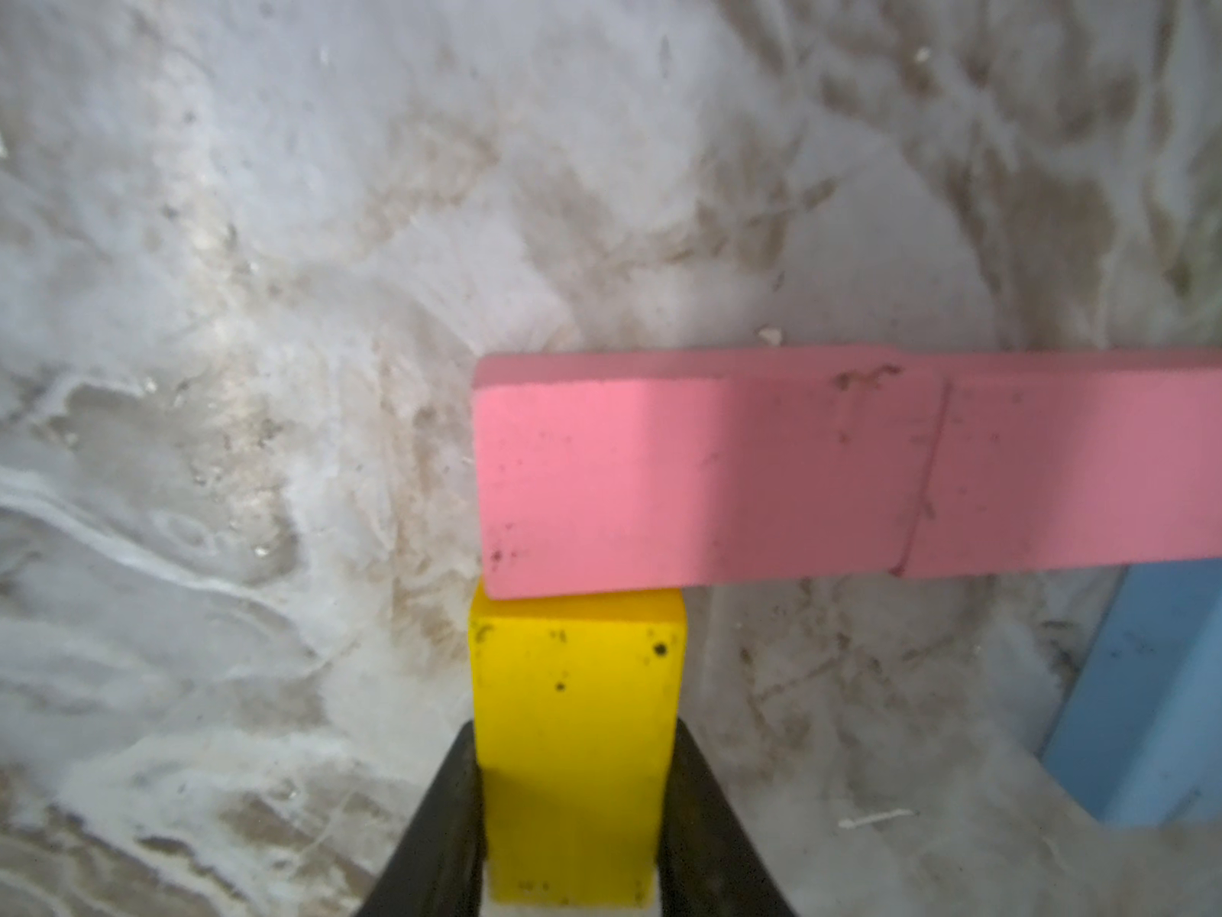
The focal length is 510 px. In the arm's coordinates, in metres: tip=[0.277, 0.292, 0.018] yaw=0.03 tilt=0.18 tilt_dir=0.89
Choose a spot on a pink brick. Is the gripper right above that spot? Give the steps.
Pink brick: pixel (683, 466)
Where the gripper would land: (577, 748)
Gap right in the image ~ 0.013 m
Gap up in the image ~ 0.056 m
Image right, in the arm's axes = (cos(yaw), sin(yaw)) = (cos(0.03), sin(0.03)) = (1.000, 0.030)
Image up, in the arm's axes = (-sin(yaw), cos(yaw)) = (-0.030, 1.000)
Move = gap right * image right + gap up * image up = 0.013 * (1.000, 0.030) + 0.056 * (-0.030, 1.000) = (0.011, 0.056) m
Target = tip + move = (0.277, 0.292) + (0.011, 0.056) = (0.288, 0.348) m
Distance to move = sqrt(0.011**2 + 0.056**2) = 0.057 m
Lined up (within 0.02 m)? 0.057 >= 0.02, so no
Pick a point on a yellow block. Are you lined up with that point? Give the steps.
Yellow block: pixel (577, 663)
Where the gripper would land: (577, 748)
Gap right in the image ~ -0.001 m
Gap up in the image ~ 0.028 m
Image right, in the arm's axes = (cos(yaw), sin(yaw)) = (cos(0.03), sin(0.03)) = (1.000, 0.030)
Image up, in the arm's axes = (-sin(yaw), cos(yaw)) = (-0.030, 1.000)
Move = gap right * image right + gap up * image up = -0.001 * (1.000, 0.030) + 0.028 * (-0.030, 1.000) = (-0.002, 0.028) m
Target = tip + move = (0.277, 0.292) + (-0.002, 0.028) = (0.275, 0.320) m
Distance to move = sqrt((-0.002)**2 + 0.028**2) = 0.028 m
Lined up (within 0.02 m)? 0.028 >= 0.02, so no
